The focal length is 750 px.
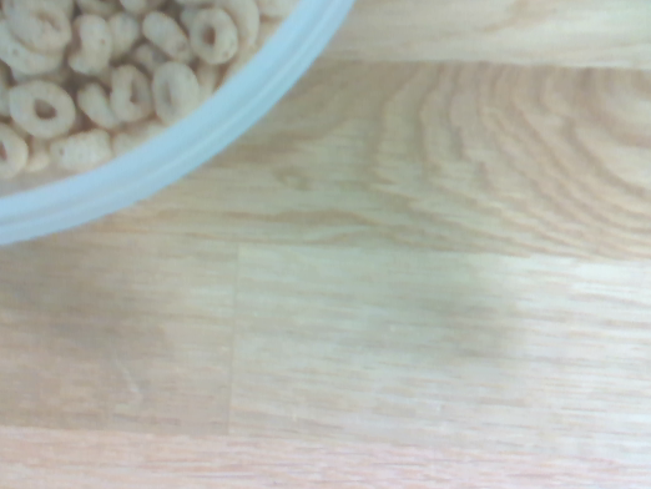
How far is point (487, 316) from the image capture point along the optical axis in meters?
0.21

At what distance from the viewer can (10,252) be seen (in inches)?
8.19

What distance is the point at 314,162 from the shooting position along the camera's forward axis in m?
0.21

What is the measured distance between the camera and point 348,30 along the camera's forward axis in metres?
0.21

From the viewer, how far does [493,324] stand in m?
0.21
